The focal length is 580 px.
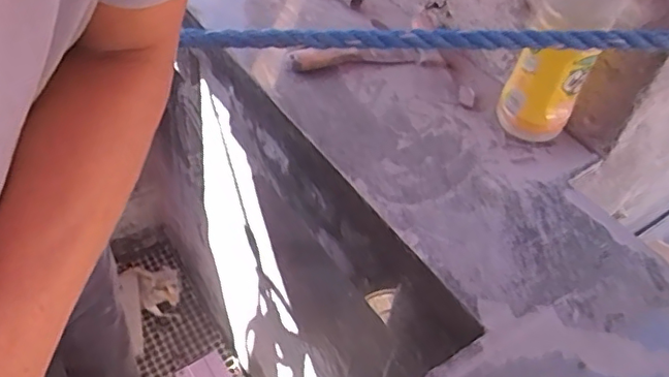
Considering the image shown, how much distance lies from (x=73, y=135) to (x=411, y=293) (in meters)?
0.421

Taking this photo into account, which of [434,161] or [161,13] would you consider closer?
[161,13]

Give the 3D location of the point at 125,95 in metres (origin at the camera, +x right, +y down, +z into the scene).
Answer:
(-0.117, -0.052, 0.317)

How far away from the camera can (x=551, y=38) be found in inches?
23.51

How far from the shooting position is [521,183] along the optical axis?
68.6 centimetres

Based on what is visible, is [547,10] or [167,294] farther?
[167,294]

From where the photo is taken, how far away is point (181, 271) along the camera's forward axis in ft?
5.753

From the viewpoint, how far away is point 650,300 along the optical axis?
589 millimetres

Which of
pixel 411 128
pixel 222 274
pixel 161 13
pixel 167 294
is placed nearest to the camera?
pixel 161 13

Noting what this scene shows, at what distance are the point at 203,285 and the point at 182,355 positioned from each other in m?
0.214

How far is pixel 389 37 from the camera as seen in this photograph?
23.85 inches

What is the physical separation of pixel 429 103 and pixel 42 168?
55.7cm

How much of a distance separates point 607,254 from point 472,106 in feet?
0.829

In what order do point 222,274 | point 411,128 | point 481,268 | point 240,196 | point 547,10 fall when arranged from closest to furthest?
point 481,268
point 547,10
point 411,128
point 240,196
point 222,274

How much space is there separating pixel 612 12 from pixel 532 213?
23.4 centimetres

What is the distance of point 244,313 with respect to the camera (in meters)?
1.487

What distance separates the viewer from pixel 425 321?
632 mm

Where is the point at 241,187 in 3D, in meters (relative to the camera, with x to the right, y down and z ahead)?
(-0.195, -0.003, 1.199)

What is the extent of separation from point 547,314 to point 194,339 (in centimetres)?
134.1

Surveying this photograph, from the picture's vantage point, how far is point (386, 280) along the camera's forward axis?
2.183 feet

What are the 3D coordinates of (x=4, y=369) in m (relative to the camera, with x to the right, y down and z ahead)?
(-0.155, 0.085, 0.268)

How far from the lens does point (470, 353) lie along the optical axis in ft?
1.726
